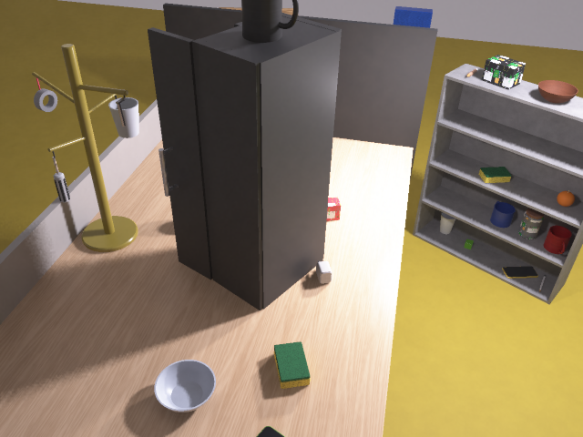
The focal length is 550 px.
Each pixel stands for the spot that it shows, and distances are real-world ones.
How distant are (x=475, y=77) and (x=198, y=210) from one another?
1.500m

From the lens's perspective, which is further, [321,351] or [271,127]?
[321,351]

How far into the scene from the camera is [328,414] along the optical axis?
1.035 metres

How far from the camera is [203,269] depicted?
1.313 m

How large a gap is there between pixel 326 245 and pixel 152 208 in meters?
0.506

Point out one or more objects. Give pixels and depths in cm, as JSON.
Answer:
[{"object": "charger", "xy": [323, 271], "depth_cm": 129.7}, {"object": "bowl", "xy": [185, 385], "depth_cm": 107.4}, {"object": "screwdriver", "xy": [61, 185], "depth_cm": 123.6}, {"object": "cup", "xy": [128, 116], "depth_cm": 127.6}]

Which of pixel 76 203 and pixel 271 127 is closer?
pixel 271 127

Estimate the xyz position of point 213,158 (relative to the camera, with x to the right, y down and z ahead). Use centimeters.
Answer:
(-15.5, -11.9, 109.0)

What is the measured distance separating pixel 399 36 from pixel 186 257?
0.924 m

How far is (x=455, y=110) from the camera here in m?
2.445

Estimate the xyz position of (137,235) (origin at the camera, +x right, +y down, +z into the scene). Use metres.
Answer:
(-0.407, 0.044, 1.441)

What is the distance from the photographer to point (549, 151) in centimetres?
217.1

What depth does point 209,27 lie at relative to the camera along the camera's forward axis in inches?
69.67

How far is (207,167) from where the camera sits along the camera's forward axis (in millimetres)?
1119

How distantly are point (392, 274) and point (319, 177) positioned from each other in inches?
13.01

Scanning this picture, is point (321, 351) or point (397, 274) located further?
point (397, 274)

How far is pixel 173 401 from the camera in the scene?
104.4 centimetres

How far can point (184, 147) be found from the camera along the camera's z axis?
1125 millimetres
